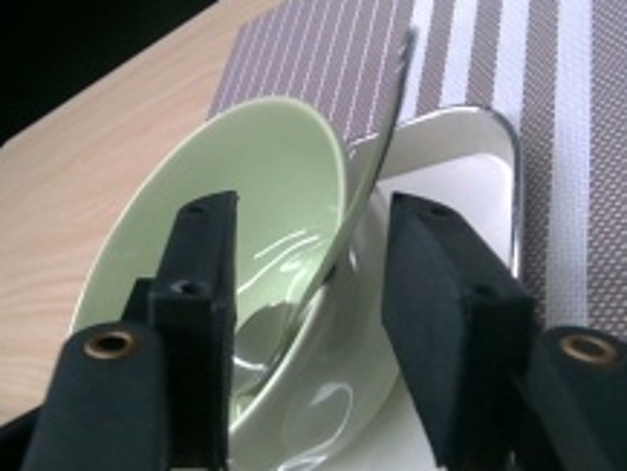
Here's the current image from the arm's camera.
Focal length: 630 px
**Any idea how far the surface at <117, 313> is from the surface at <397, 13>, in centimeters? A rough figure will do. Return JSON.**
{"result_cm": 19}

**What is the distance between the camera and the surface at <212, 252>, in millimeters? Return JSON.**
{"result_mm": 85}

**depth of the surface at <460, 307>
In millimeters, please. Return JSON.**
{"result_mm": 76}

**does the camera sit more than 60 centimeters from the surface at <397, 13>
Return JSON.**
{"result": false}

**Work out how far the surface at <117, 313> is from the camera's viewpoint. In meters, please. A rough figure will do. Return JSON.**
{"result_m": 0.22}

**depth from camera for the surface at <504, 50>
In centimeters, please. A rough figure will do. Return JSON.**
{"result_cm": 24}

